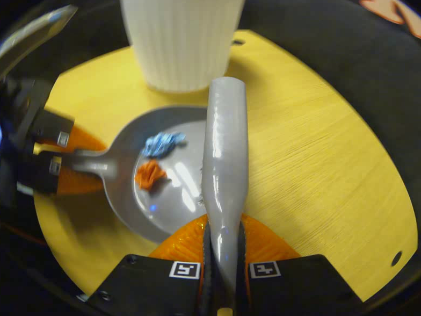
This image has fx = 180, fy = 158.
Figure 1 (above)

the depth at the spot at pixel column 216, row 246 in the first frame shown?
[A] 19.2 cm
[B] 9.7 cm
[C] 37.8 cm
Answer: B
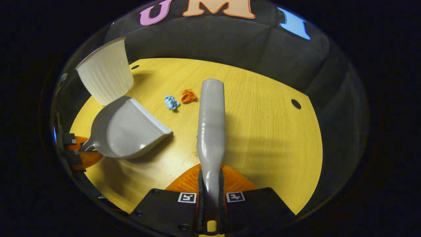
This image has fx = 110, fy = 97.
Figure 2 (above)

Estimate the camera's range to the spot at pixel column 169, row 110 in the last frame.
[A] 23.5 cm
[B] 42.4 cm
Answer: A
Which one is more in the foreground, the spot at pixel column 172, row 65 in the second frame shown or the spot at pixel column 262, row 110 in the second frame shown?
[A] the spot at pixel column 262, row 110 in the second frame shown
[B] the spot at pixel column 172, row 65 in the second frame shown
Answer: A
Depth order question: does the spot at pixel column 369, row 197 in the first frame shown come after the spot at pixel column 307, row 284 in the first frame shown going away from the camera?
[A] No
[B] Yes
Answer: B
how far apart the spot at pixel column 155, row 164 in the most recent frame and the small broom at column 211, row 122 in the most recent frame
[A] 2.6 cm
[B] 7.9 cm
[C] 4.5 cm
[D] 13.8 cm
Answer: D
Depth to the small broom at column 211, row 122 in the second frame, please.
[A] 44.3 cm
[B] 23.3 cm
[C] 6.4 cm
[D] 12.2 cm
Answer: D
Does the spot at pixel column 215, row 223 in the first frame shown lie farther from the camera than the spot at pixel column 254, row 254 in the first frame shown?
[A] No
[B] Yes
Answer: B
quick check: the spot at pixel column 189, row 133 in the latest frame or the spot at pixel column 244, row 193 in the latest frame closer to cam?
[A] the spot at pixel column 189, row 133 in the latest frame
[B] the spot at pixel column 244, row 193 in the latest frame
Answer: B
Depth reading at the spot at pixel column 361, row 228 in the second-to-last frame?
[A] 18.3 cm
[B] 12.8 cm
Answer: A
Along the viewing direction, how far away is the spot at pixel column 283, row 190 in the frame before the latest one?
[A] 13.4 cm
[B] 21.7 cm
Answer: B
